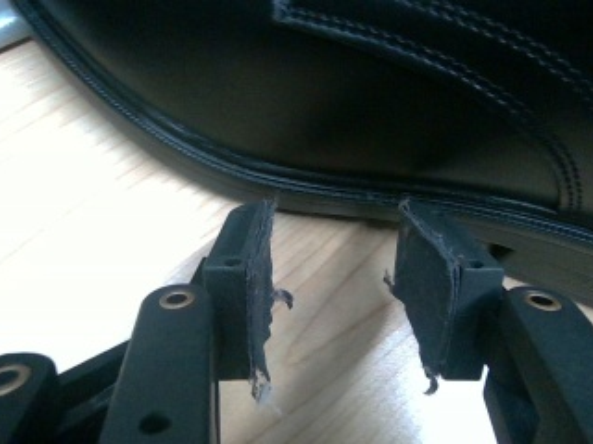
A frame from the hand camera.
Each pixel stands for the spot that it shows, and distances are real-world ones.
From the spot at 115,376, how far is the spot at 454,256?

Approximately 2.5 in.

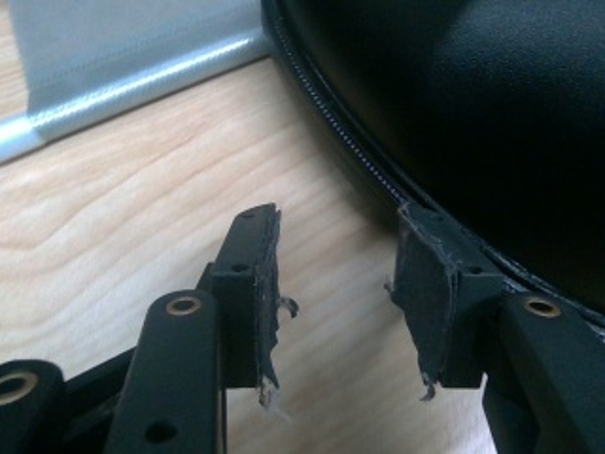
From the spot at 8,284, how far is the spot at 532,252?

Approximately 5.7 in.

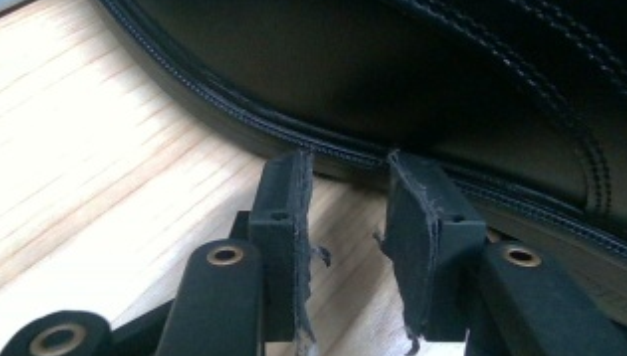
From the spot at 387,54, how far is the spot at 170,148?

Approximately 2.8 in.

